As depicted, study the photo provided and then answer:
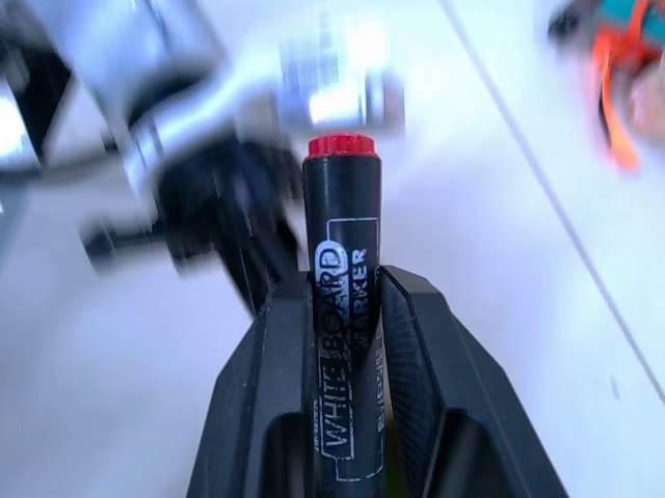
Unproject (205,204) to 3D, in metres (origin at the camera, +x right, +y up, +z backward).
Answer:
(-0.043, 0.015, -0.144)

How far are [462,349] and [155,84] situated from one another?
140 mm

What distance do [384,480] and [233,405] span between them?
0.218 feet

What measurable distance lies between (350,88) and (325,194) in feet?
0.14

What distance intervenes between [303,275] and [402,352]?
31mm

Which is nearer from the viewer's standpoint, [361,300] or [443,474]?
[443,474]

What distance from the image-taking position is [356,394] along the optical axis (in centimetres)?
9.8

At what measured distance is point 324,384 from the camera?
0.10 m

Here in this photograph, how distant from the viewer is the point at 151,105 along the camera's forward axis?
0.494 ft

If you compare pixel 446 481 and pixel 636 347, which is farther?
pixel 636 347

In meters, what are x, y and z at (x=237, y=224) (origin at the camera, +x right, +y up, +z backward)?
(-0.031, 0.008, -0.140)

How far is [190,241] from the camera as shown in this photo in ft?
0.49

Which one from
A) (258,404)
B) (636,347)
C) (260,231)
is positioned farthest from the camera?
(636,347)

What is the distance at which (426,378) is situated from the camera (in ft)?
0.21

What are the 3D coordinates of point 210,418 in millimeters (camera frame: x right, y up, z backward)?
(-17, -26, -61)

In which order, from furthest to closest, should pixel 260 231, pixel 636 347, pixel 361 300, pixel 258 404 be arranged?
pixel 636 347 → pixel 260 231 → pixel 361 300 → pixel 258 404

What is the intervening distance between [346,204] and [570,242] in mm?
273

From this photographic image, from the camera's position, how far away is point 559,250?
11.69 inches

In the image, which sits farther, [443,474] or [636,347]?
[636,347]

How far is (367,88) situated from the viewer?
11.9 centimetres

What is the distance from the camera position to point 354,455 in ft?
0.33

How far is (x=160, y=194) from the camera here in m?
0.15

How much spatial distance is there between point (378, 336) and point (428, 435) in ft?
0.12
